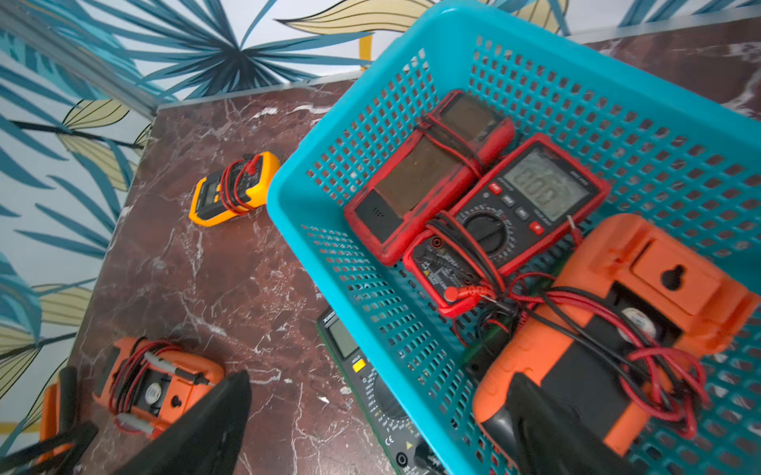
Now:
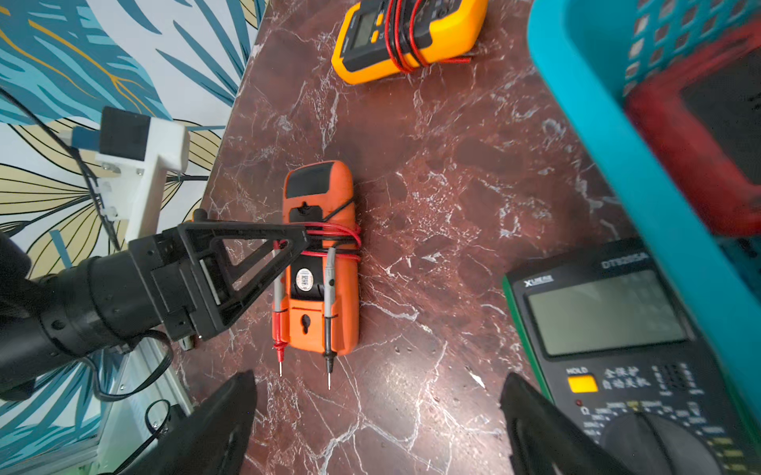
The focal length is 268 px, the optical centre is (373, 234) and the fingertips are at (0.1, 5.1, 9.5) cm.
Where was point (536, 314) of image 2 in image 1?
[335, 337]
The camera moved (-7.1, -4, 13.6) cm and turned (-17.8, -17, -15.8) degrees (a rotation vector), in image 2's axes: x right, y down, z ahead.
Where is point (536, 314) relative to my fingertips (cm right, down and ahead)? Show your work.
Match in image 1: (335, 337)
Lens distortion: small
With the camera's turn undone = (335, 337) rotated by (17.8, 17, 15.8) degrees = (401, 247)
Parallax in x = 401 − 536 = -135 px
Pixels from centre = 401 − 373 = 28 px
Depth = (focal length × move right − pixels from centre × move ahead) / parallax = (268 × (-7.1) − 28 × 13.6) / (-135) = (-1902.8 − 380.8) / (-135) = -2283.6 / (-135) = 16.9 cm
Right of the camera ≈ 10.3 cm
Down from the camera ≈ 4.8 cm
Offset = (right, down, depth) − fingertips = (10.3, 4.8, 16.9) − (0.1, 5.1, 9.5) = (10.2, -0.3, 7.4) cm
Between the fingers? no
